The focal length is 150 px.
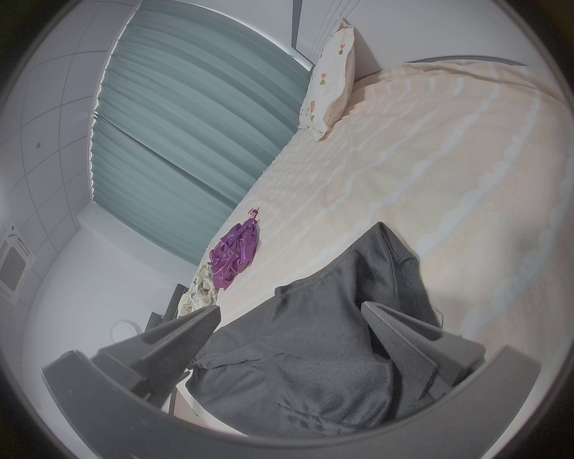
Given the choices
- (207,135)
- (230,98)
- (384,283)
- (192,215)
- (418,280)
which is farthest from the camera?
(192,215)

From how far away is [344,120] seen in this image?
415mm

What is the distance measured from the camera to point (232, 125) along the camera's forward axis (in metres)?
1.285

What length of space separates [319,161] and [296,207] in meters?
0.160

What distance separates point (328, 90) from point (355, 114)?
13.1 cm

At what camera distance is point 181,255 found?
2430 mm

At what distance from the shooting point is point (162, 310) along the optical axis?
6.615 feet

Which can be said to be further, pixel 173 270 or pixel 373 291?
pixel 173 270

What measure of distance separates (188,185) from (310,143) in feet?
5.504

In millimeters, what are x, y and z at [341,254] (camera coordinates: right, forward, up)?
(68, 184, -30)

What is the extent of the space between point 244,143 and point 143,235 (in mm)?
2299

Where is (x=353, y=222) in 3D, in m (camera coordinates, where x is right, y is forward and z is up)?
(0.091, 0.200, 0.010)

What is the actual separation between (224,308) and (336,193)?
42.3 centimetres

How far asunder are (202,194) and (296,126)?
1.317 metres

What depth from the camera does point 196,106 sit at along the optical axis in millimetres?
1102

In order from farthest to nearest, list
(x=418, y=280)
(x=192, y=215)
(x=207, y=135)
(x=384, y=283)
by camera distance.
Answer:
(x=192, y=215)
(x=207, y=135)
(x=384, y=283)
(x=418, y=280)

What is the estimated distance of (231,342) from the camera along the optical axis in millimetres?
271

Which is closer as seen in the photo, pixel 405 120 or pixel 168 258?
pixel 405 120

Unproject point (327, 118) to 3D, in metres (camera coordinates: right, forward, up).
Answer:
(0.137, 0.442, 0.375)

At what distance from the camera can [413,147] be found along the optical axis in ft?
0.544

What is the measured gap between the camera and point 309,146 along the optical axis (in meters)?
0.554

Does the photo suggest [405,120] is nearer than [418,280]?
No

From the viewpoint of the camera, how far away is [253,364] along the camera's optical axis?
7.44 inches
